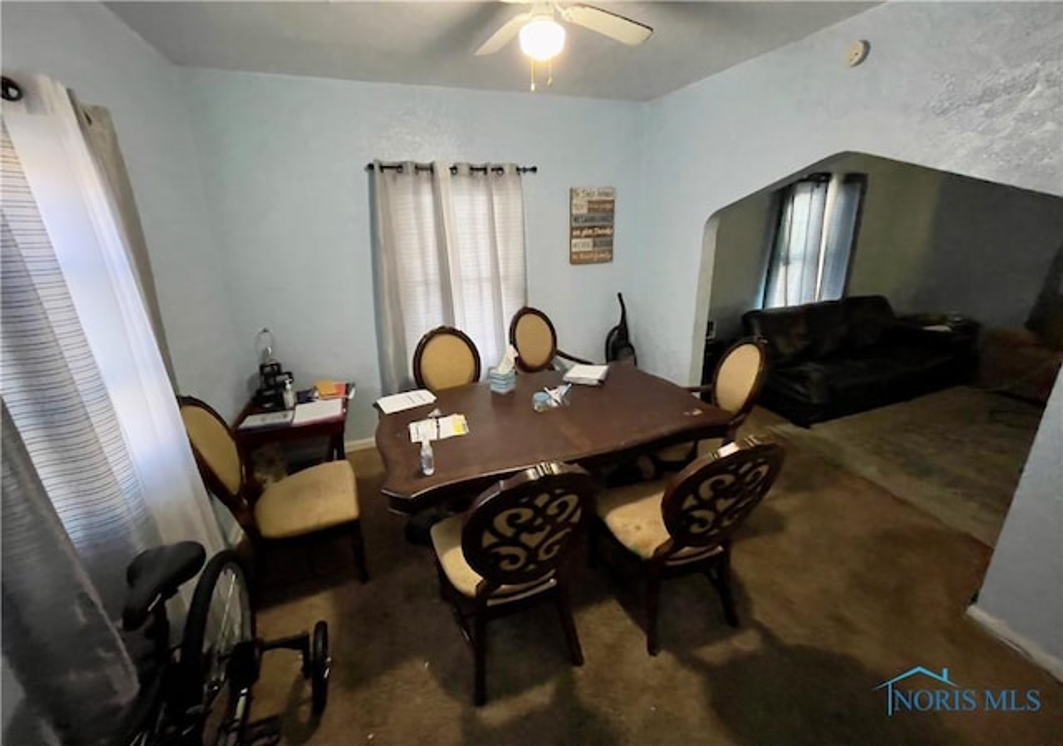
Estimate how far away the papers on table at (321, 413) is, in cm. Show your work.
Endpoints: (293, 415), (343, 405)
True size ~ 31.2 cm
Apparent size = sqrt((343 - 293)**2 + (415 - 405)**2) = 51 px
Focal length ~ 420 px
Distance from the camera = focal length * true size / apparent size = 420 * 31.2 / 51 = 256.9 cm
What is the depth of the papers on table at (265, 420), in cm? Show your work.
Endpoints: (240, 423), (293, 416)
True size ~ 31.1 cm
Apparent size = sqrt((293 - 240)**2 + (423 - 416)**2) = 53 px
Distance from the camera = focal length * true size / apparent size = 420 * 31.1 / 53 = 246.5 cm
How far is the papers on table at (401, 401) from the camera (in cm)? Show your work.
Endpoints: (377, 407), (434, 395)
True size ~ 31.6 cm
Apparent size = sqrt((434 - 377)**2 + (407 - 395)**2) = 58 px
Distance from the camera = focal length * true size / apparent size = 420 * 31.6 / 58 = 228.8 cm
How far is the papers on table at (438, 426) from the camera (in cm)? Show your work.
Endpoints: (409, 432), (467, 424)
True size ~ 27.2 cm
Apparent size = sqrt((467 - 409)**2 + (432 - 424)**2) = 59 px
Distance from the camera = focal length * true size / apparent size = 420 * 27.2 / 59 = 193.6 cm
